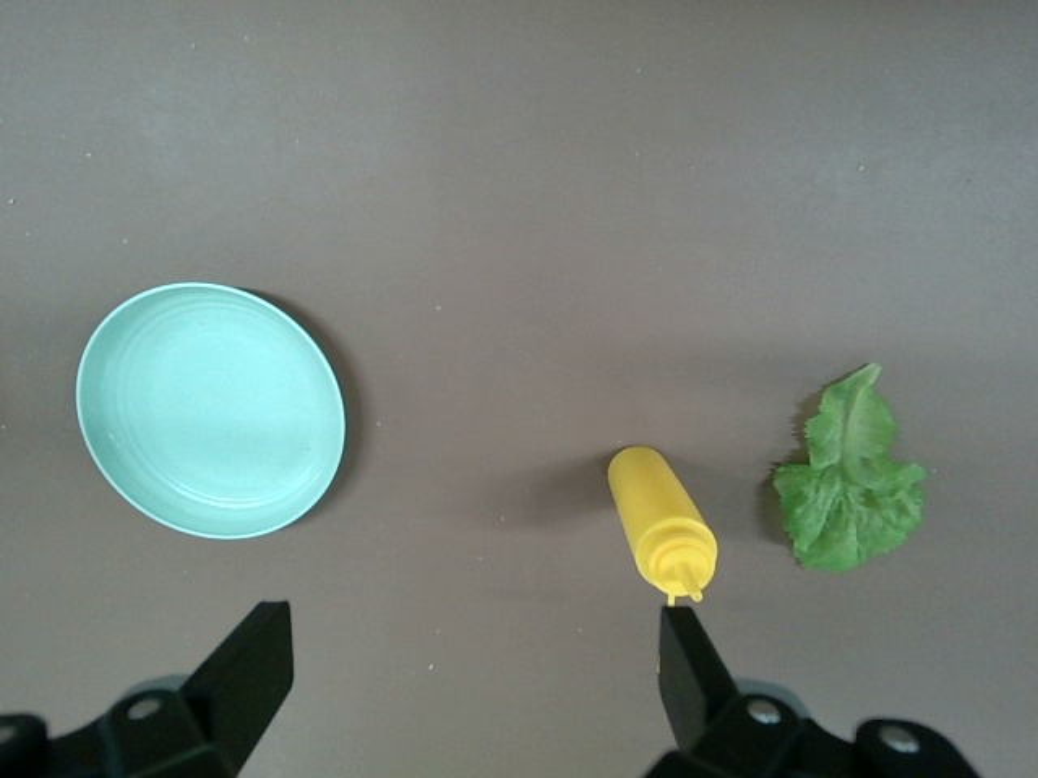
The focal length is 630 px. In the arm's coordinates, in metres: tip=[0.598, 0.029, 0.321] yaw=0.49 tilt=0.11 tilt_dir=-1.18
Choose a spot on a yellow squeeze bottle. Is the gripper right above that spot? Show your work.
Yellow squeeze bottle: at (659, 519)
Spot straight below the gripper: (509, 375)
Gap right in the image ~ 0.089 m
Gap up in the image ~ -0.060 m
Image right, in the arm's axes = (cos(yaw), sin(yaw)) = (cos(0.49), sin(0.49)) = (0.882, 0.471)
Image up, in the arm's axes = (-sin(yaw), cos(yaw)) = (-0.471, 0.882)
Move = gap right * image right + gap up * image up = 0.089 * (0.882, 0.471) + (-0.060) * (-0.471, 0.882) = (0.107, -0.011) m
Target = tip + move = (0.598, 0.029) + (0.107, -0.011) = (0.705, 0.018) m
Distance to move = sqrt(0.107**2 + (-0.011)**2) = 0.108 m
Lined up (within 0.02 m)? 0.108 >= 0.02, so no
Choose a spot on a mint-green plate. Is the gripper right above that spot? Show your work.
Mint-green plate: at (211, 409)
Spot straight below the gripper: (509, 375)
Gap right in the image ~ -0.230 m
Gap up in the image ~ -0.025 m
Image right, in the arm's axes = (cos(yaw), sin(yaw)) = (cos(0.49), sin(0.49)) = (0.882, 0.471)
Image up, in the arm's axes = (-sin(yaw), cos(yaw)) = (-0.471, 0.882)
Move = gap right * image right + gap up * image up = -0.230 * (0.882, 0.471) + (-0.025) * (-0.471, 0.882) = (-0.191, -0.130) m
Target = tip + move = (0.598, 0.029) + (-0.191, -0.130) = (0.407, -0.101) m
Distance to move = sqrt((-0.191)**2 + (-0.130)**2) = 0.231 m
Lined up (within 0.02 m)? 0.231 >= 0.02, so no
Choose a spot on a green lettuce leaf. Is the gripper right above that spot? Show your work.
Green lettuce leaf: at (847, 480)
Spot straight below the gripper: (509, 375)
Gap right in the image ~ 0.262 m
Gap up in the image ~ -0.082 m
Image right, in the arm's axes = (cos(yaw), sin(yaw)) = (cos(0.49), sin(0.49)) = (0.882, 0.471)
Image up, in the arm's axes = (-sin(yaw), cos(yaw)) = (-0.471, 0.882)
Move = gap right * image right + gap up * image up = 0.262 * (0.882, 0.471) + (-0.082) * (-0.471, 0.882) = (0.270, 0.051) m
Target = tip + move = (0.598, 0.029) + (0.270, 0.051) = (0.868, 0.080) m
Distance to move = sqrt(0.270**2 + 0.051**2) = 0.275 m
Lined up (within 0.02 m)? 0.275 >= 0.02, so no
